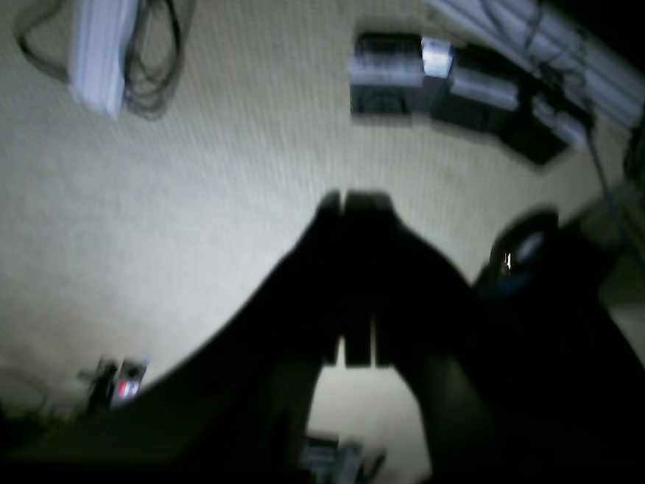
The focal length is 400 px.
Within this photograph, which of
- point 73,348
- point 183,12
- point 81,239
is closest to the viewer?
point 183,12

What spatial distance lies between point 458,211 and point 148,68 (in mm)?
543

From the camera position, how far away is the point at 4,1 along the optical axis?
57.7cm

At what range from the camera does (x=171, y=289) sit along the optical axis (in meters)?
0.926

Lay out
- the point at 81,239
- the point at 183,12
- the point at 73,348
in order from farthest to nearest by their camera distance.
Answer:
the point at 73,348 > the point at 81,239 > the point at 183,12

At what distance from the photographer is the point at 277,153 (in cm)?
67.7

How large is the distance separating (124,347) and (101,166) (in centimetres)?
55.3

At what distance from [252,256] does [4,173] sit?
1.462 ft

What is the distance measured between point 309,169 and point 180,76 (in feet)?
0.763

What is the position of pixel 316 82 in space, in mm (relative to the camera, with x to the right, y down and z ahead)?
(-6, -232, 593)

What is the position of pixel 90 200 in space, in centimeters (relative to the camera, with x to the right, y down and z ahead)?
(-41.7, -7.5, 78.4)

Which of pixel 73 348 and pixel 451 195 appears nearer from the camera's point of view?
pixel 451 195

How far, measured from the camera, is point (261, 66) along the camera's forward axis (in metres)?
0.585

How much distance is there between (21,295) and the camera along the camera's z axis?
98.2 cm

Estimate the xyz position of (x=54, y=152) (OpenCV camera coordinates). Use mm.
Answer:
(-444, -150, 724)

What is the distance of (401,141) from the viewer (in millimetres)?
640

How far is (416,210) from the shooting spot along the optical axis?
0.726m

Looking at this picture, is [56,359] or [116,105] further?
[56,359]

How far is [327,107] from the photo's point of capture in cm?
61.5

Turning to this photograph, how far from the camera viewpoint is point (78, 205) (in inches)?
31.29

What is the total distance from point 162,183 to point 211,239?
14.0 cm

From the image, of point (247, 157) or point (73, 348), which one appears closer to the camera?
point (247, 157)

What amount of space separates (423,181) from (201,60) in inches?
15.28
